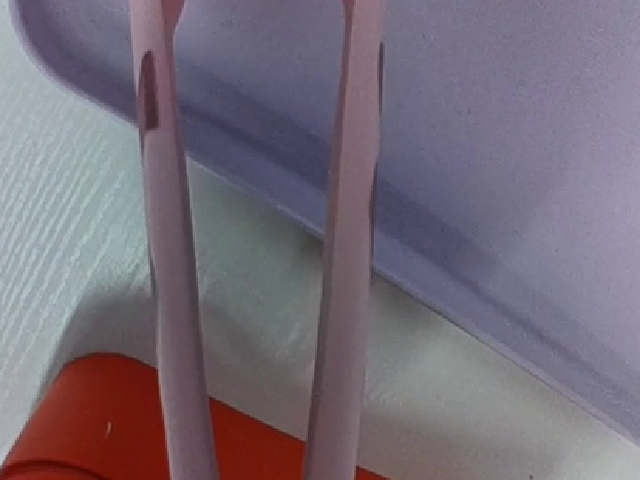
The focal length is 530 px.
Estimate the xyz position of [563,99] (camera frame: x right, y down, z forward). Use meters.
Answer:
(0.070, -0.040, 0.138)

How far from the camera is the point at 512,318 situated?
155 millimetres

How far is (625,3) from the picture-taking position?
13.1cm

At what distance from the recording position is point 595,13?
13.2cm

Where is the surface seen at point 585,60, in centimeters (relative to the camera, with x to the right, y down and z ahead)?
(7.7, -5.2, 13.5)

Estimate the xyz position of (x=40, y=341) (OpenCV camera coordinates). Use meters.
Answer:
(-0.085, 0.030, 0.144)

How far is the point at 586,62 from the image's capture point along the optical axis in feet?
0.444

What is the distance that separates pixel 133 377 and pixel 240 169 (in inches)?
2.61

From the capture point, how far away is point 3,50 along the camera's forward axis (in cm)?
12.0

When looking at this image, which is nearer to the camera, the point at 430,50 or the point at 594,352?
the point at 430,50

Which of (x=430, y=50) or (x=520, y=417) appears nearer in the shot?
(x=430, y=50)

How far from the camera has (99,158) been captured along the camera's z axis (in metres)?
0.132

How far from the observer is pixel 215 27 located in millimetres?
124

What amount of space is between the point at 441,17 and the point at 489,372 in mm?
108

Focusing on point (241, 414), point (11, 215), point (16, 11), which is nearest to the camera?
point (16, 11)

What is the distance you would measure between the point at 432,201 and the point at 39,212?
10.8 centimetres

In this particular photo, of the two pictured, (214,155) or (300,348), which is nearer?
(214,155)

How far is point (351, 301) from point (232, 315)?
0.254ft

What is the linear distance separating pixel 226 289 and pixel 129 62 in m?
0.067

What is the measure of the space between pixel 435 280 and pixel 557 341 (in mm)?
52

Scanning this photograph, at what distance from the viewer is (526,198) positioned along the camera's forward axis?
145 millimetres

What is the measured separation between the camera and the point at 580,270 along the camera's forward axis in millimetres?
153

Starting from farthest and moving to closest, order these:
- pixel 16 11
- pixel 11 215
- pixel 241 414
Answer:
pixel 241 414, pixel 11 215, pixel 16 11
